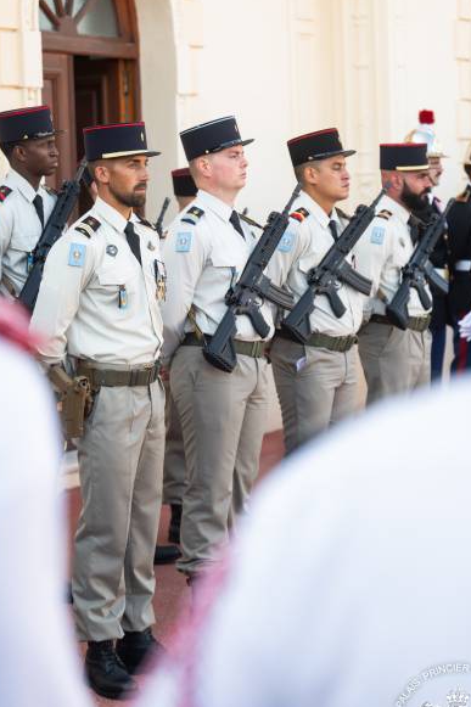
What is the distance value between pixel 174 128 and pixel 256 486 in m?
3.96

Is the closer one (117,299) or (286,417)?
(117,299)

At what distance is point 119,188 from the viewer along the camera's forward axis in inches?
373

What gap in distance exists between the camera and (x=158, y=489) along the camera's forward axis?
9409 mm

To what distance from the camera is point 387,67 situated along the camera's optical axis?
60.2 ft

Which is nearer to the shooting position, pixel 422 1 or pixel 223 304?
pixel 223 304

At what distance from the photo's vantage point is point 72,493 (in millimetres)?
13721

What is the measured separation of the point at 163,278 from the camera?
31.7 feet

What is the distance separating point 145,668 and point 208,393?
1.72 meters

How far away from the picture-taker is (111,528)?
8912mm

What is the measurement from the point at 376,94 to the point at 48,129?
6736 mm

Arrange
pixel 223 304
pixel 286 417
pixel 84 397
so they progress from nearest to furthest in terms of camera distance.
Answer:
pixel 84 397 → pixel 223 304 → pixel 286 417

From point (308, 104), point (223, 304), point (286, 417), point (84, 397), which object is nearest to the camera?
point (84, 397)

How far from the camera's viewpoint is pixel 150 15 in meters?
15.6

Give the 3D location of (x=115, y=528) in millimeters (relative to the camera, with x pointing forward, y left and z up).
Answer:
(8919, 424, -617)

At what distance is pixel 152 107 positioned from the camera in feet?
51.7

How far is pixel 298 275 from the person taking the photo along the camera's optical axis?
40.8ft

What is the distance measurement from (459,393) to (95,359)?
7.31 meters

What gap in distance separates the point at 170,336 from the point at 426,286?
495cm

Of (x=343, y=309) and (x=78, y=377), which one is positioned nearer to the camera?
(x=78, y=377)

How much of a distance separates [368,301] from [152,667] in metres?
5.42

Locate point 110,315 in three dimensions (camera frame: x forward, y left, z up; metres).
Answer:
(8.94, 0.44, 0.13)

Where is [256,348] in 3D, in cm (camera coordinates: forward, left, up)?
(1085, -9, 2)
